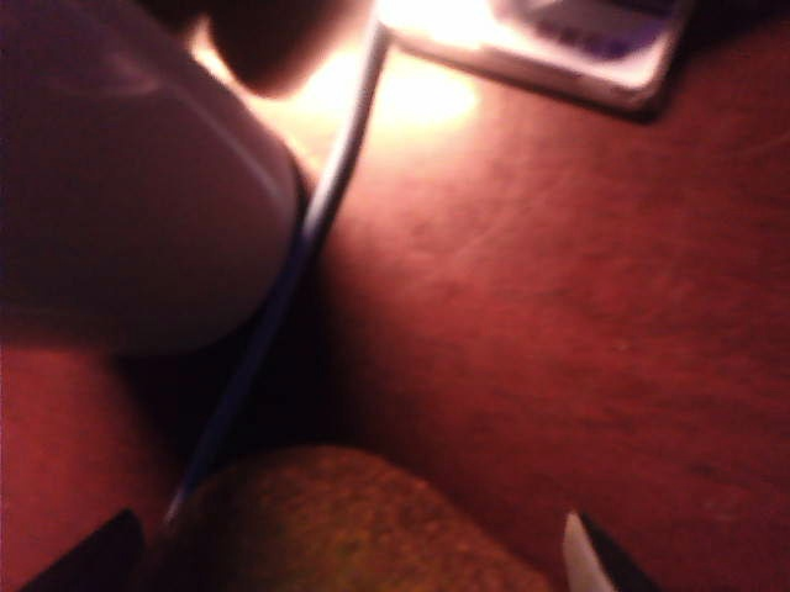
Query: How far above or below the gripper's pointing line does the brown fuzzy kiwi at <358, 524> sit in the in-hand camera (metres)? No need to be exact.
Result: 0.01 metres down.
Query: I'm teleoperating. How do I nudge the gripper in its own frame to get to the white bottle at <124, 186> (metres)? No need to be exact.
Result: 0.03 metres to the left / 0.05 metres up / 0.01 metres forward.
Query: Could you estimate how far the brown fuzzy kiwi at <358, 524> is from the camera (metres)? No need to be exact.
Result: About 0.11 metres.
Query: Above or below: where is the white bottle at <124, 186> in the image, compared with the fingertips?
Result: Above.
